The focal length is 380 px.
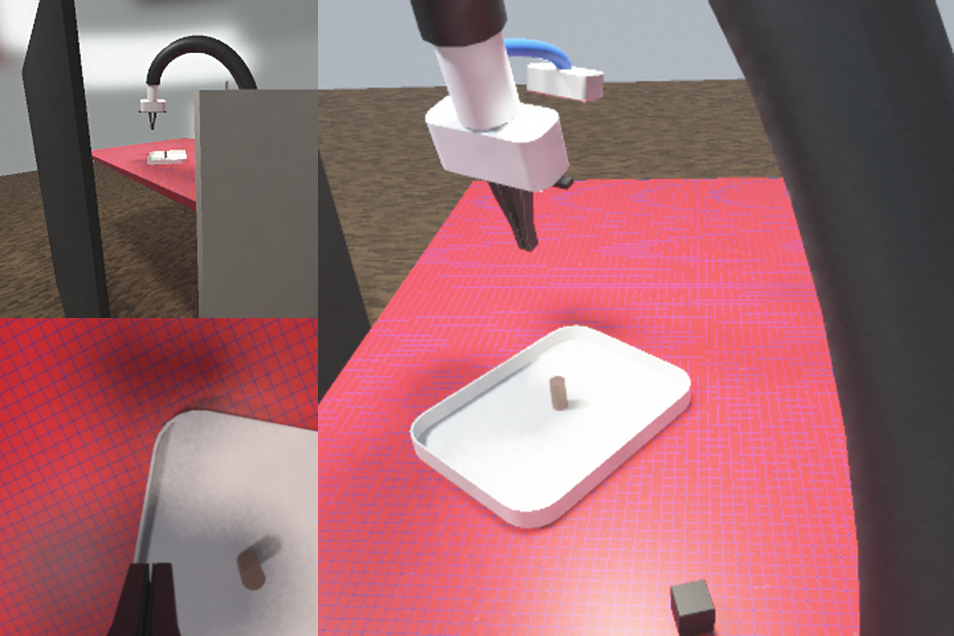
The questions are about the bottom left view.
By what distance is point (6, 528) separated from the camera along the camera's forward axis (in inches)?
11.60

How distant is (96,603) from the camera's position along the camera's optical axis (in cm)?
29.8

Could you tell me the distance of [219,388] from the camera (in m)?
0.261

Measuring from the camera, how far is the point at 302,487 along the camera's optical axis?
0.865ft

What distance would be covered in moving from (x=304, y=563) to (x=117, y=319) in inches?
8.56

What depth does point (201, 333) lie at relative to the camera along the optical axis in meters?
0.256

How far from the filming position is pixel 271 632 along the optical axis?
0.285 m

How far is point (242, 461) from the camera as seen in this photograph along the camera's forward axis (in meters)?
0.265

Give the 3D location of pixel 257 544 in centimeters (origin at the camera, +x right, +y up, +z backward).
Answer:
(7.2, -4.9, -27.4)

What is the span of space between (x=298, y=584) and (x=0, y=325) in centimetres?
28.2

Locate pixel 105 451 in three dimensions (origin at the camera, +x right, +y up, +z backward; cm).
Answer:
(-3.9, 1.9, -27.7)

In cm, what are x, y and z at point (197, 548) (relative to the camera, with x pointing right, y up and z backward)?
(2.8, -5.3, -27.9)

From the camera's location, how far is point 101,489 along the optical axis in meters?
0.282

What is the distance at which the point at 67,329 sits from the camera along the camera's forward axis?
26.5 centimetres
